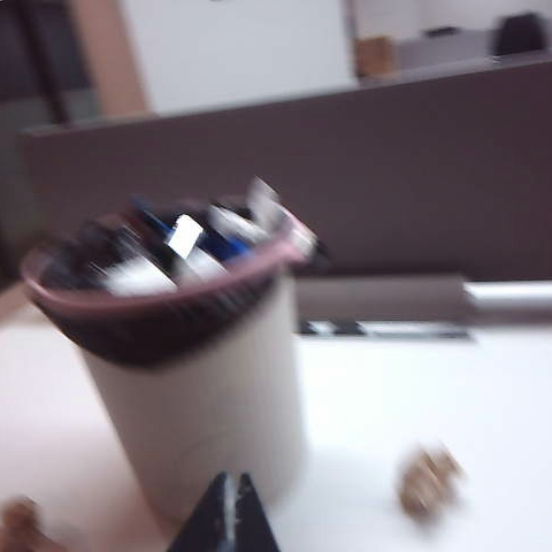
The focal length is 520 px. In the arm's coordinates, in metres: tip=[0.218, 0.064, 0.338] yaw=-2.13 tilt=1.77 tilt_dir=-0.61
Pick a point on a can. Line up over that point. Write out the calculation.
Can: at (193, 381)
Going straight down, the gripper lands: below the picture
Gap right in the picture ≈ -0.096 m
Gap up in the picture ≈ 0.293 m
Picture right, in the arm's axes = (cos(yaw), sin(yaw)) = (cos(-2.13), sin(-2.13)) = (-0.531, -0.848)
Picture up, in the arm's axes = (-sin(yaw), cos(yaw)) = (0.848, -0.531)
Move = gap right × picture right + gap up × picture up = -0.096 × (-0.531, -0.848) + 0.293 × (0.848, -0.531) = (0.299, -0.074) m
Goal = tip + move = (0.218, 0.064) + (0.299, -0.074) = (0.517, -0.010) m
Distance to move = √(0.299² + (-0.074)²) = 0.308 m
Lined up before moving (within 0.02 m)? 0.308 ≥ 0.02, so no
